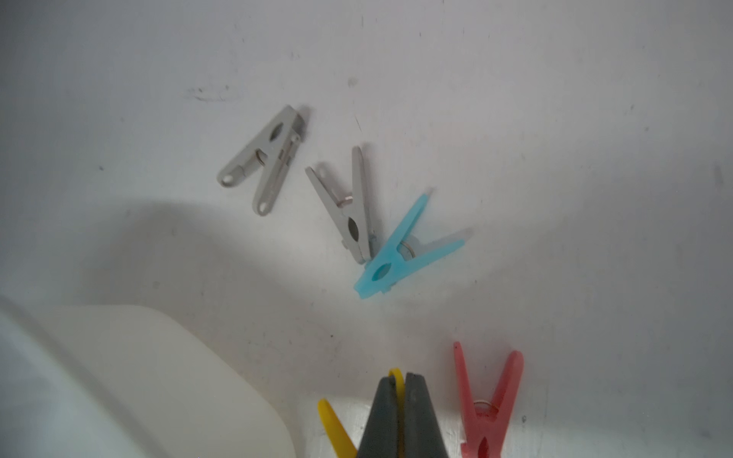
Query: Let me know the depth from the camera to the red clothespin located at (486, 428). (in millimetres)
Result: 112
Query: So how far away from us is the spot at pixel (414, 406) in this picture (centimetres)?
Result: 7.4
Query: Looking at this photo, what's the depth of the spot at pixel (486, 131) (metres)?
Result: 0.137
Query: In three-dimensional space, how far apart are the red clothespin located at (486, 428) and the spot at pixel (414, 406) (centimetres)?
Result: 6.1
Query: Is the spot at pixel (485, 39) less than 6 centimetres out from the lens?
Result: No.
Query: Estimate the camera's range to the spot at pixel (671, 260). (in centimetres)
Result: 12.0
